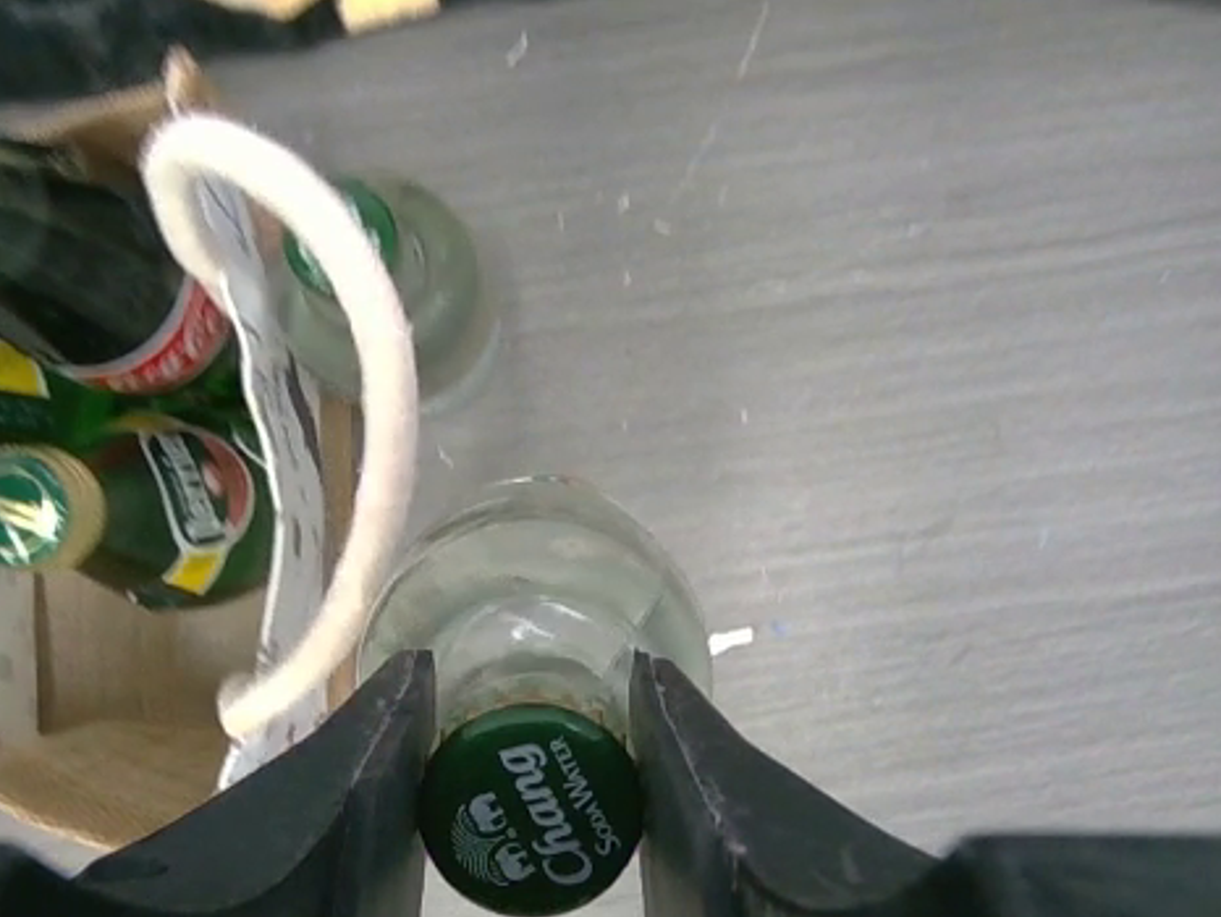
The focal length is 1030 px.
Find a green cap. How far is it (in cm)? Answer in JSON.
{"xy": [527, 789], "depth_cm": 12.1}
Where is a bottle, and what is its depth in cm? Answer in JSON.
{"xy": [155, 509], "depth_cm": 26.9}
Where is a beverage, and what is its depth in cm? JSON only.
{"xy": [40, 234], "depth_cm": 21.3}
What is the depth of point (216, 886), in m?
0.068
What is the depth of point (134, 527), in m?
0.262
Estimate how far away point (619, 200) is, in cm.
40.4
